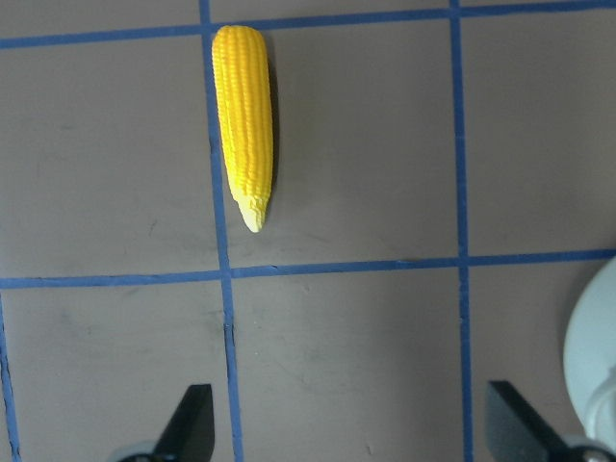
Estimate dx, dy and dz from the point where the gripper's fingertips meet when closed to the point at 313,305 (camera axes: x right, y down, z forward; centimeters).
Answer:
(-1.1, 1.9, 29.7)

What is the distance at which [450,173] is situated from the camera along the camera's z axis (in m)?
0.44

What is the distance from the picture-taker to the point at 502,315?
45.3cm

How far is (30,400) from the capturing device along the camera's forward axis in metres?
0.47

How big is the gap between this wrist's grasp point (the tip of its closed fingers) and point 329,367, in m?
0.31

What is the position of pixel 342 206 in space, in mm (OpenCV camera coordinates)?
(30, -24, 448)

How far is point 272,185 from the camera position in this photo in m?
0.45

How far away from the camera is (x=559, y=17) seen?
0.43 meters

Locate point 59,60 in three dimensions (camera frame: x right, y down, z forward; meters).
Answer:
(-0.251, -0.169, 0.440)

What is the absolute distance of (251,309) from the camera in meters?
0.46

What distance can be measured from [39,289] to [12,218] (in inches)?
3.07

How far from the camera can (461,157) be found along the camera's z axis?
17.34 inches

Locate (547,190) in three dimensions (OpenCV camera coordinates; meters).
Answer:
(0.233, -0.040, 0.441)

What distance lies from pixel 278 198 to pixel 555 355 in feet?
1.06

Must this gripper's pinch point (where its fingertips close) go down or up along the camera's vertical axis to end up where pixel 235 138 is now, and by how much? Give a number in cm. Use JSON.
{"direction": "up", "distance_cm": 14.2}

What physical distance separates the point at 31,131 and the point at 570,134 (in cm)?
53.6

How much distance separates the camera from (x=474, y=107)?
0.44 m

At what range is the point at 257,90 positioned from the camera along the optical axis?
0.41 meters

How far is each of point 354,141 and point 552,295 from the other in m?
0.25

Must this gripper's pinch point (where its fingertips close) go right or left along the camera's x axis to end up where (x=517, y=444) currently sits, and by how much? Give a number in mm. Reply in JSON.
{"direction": "right", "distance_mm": 45}

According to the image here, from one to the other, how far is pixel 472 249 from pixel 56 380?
1.494 feet

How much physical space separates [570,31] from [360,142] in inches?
8.94
